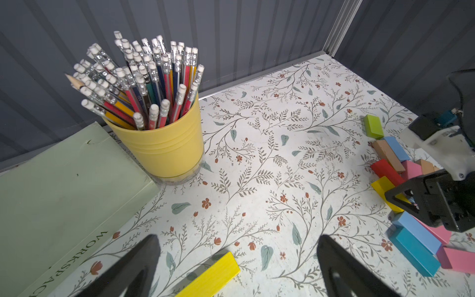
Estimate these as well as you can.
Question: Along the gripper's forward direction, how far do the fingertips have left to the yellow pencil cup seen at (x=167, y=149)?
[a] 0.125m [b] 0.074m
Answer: [a]

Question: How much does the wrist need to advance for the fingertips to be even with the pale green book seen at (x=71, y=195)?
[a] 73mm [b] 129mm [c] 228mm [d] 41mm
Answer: [b]

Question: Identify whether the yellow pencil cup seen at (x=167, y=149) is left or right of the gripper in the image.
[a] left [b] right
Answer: [a]

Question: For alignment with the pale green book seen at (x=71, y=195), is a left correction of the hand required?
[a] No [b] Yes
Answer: [b]

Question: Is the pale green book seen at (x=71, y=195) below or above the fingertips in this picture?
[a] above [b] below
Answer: [a]

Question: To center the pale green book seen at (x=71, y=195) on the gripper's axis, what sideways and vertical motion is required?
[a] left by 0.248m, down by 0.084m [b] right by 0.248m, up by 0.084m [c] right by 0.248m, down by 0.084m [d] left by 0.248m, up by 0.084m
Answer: [a]

